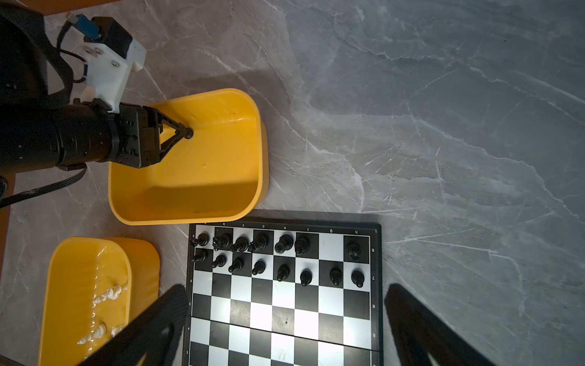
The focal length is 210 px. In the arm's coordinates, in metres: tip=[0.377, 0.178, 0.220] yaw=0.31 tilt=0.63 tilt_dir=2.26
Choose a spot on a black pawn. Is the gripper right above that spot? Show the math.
Black pawn: at (336, 276)
Spot straight below the gripper: (319, 233)
Offset right in the image ≈ 0.021 m
Offset up in the image ≈ -0.048 m
Image right, in the arm's axes = (cos(yaw), sin(yaw)) = (cos(0.31), sin(0.31)) = (0.952, 0.305)
Image up, in the arm's axes = (-sin(yaw), cos(yaw)) = (-0.305, 0.952)
Move = offset right × image right + offset up × image up = 0.021 × (0.952, 0.305) + (-0.048) × (-0.305, 0.952) = (0.035, -0.039) m
Target = tip + move = (0.377, 0.178) + (0.035, -0.039) = (0.412, 0.139) m
Distance to move = √(0.035² + (-0.039)²) = 0.052 m
Lined up (within 0.02 m)? 0.052 ≥ 0.02, so no
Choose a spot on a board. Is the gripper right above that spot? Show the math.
Board: at (259, 321)
Spot straight below the gripper: (319, 233)
Offset right in the image ≈ -0.085 m
Offset up in the image ≈ -0.115 m
Image right, in the arm's axes = (cos(yaw), sin(yaw)) = (cos(0.31), sin(0.31)) = (0.952, 0.305)
Image up, in the arm's axes = (-sin(yaw), cos(yaw)) = (-0.305, 0.952)
Move = offset right × image right + offset up × image up = -0.085 × (0.952, 0.305) + (-0.115) × (-0.305, 0.952) = (-0.046, -0.135) m
Target = tip + move = (0.377, 0.178) + (-0.046, -0.135) = (0.331, 0.043) m
Distance to move = √((-0.046)² + (-0.135)²) = 0.143 m
Lined up (within 0.02 m)? 0.143 ≥ 0.02, so no
